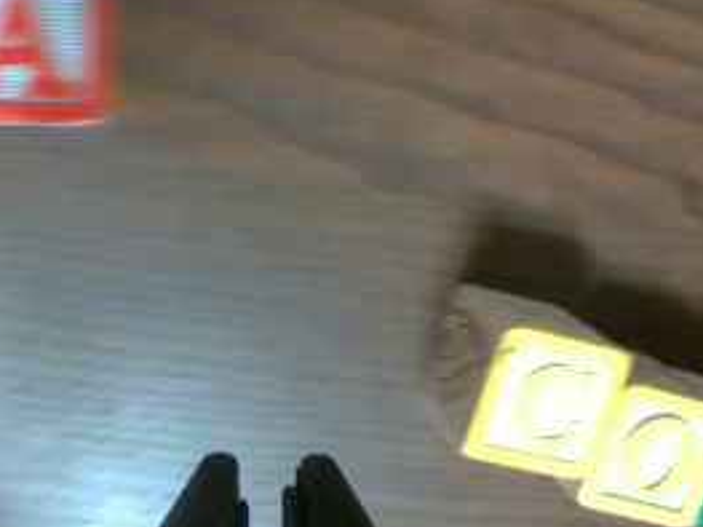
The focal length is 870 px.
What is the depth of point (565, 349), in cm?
18.2
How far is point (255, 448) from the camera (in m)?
0.209
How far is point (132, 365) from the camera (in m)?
0.200
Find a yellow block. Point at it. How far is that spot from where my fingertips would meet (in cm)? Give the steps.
Where the fingertips would meet: at (251, 504), depth ≈ 9.5 cm
Yellow block: at (554, 381), depth ≈ 18.4 cm
Ahead = object depth − fingertip depth = 18.4 − 9.5 = 8.9 cm
Right of the fingertips ≈ 6.3 cm
Down from the fingertips ≈ 0.5 cm
Distance = √(ahead² + right² + down²) = √(8.9² + 6.3² + 0.5²) = 10.9 cm
